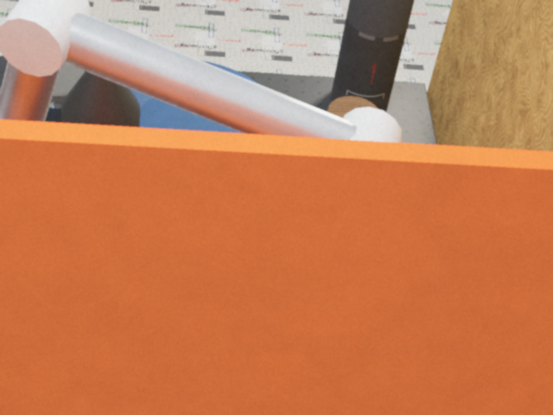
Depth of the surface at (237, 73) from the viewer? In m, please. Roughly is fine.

1.7

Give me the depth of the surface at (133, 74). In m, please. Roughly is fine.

1.0

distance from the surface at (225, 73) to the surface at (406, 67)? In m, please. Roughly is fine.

1.8

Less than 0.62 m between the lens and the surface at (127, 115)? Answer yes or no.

No

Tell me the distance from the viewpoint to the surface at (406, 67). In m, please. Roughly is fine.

2.7

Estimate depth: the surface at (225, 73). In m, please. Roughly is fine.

1.0

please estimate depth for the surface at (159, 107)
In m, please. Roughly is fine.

1.6

